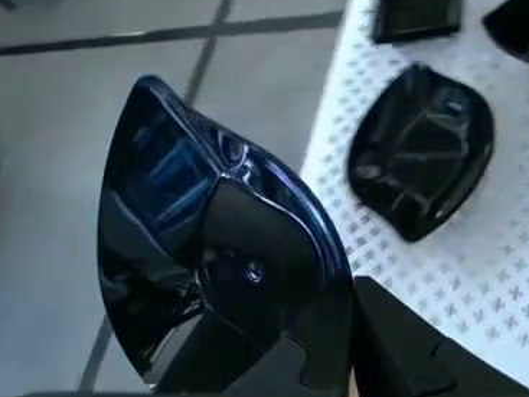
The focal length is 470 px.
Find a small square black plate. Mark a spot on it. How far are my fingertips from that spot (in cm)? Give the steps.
Where the fingertips would meet: at (358, 302), depth ~ 11.0 cm
Small square black plate: at (418, 15), depth ~ 33.1 cm
Forward = object depth - fingertip depth = 33.1 - 11.0 = 22.1 cm
Right of the fingertips ~ 6.4 cm
Down from the fingertips ~ -16.5 cm
Distance = sqrt(forward**2 + right**2 + down**2) = sqrt(22.1**2 + 6.4**2 + (-16.5)**2) = 28.3 cm
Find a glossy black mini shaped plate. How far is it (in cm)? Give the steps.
Pixel: (421, 150)
Opposite edges: (371, 208), (472, 89)
Apparent span = sqrt((472 - 371)**2 + (208 - 89)**2) = 156 px
Physical span ~ 9.2 cm
Distance = focal length * physical span / apparent span = 470 * 9.2 / 156 = 27.7 cm
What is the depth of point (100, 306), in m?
1.87
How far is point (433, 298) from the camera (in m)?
0.27
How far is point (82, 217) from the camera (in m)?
2.12
